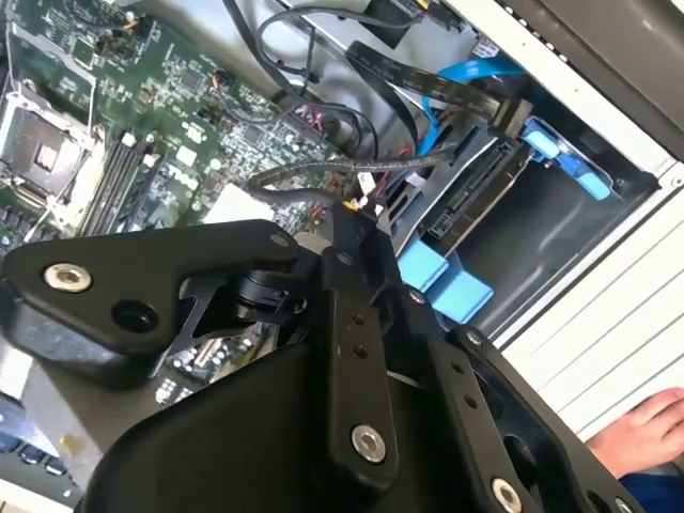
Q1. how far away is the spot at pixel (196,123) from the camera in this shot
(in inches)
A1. 12.7 inches

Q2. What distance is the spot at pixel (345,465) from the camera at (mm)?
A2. 61 millimetres

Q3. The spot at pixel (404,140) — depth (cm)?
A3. 32.4 centimetres

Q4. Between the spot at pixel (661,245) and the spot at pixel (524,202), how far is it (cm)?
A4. 18.0 centimetres

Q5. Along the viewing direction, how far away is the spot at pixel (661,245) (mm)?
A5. 360 millimetres

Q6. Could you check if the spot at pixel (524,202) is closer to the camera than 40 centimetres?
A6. yes

